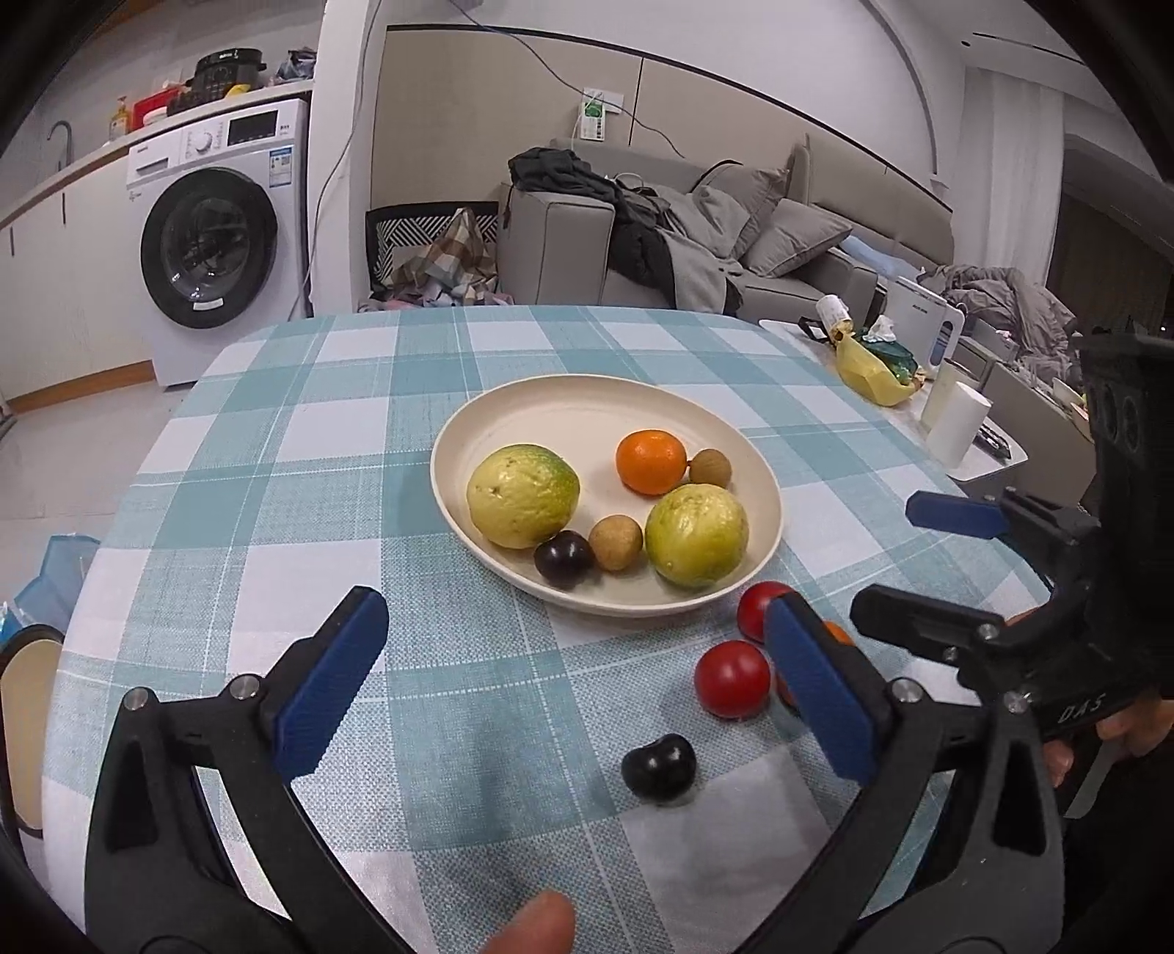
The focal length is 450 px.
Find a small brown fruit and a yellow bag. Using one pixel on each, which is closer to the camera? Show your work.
Small brown fruit: pixel (617, 538), depth ≈ 20.2 cm
Yellow bag: pixel (858, 365), depth ≈ 67.7 cm
Comparison: 20.2 < 67.7
Closer to the camera: small brown fruit
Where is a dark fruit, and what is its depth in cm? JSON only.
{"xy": [662, 770], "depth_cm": 12.1}
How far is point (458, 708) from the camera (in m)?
0.152
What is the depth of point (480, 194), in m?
1.545
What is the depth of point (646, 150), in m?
1.546
